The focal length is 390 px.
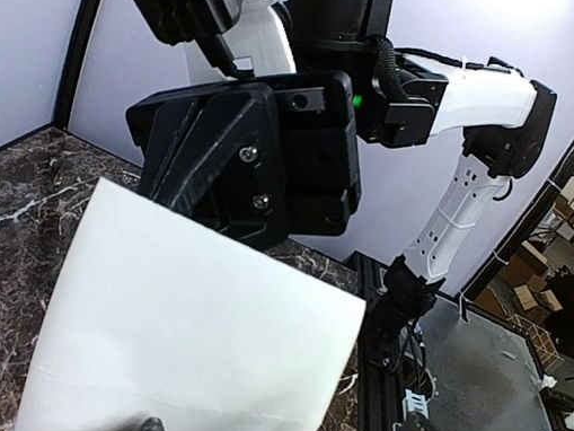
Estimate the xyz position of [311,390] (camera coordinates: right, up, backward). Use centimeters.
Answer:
(0.8, -5.1, -10.5)

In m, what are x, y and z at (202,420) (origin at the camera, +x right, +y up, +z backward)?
(-0.022, -0.053, -0.090)

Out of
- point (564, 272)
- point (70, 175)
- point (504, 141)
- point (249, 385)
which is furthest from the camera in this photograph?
point (564, 272)

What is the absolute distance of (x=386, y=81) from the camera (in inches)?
9.09

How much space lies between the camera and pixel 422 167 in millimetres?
727

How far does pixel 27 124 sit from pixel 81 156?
155 millimetres

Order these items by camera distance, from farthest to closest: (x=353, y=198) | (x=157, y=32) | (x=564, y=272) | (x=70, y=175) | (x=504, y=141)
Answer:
(x=564, y=272)
(x=70, y=175)
(x=504, y=141)
(x=353, y=198)
(x=157, y=32)

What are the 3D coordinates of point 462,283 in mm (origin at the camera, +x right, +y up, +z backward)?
(409, -155, -826)

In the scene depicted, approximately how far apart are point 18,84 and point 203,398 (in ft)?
2.403

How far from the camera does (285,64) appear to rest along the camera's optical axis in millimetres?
158

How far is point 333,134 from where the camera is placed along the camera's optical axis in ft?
0.493

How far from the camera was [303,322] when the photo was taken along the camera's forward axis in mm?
106

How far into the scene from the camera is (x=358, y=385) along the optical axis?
0.509m

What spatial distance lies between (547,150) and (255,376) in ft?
2.628

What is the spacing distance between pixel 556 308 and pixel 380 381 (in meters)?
3.321

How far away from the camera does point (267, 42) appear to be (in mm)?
152

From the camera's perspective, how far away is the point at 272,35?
0.494 ft

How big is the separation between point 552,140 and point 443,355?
481 mm

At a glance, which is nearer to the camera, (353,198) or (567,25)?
(353,198)

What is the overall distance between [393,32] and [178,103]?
0.594m

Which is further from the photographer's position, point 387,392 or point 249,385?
point 387,392

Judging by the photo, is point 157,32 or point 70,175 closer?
point 157,32

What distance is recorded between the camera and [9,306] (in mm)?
358
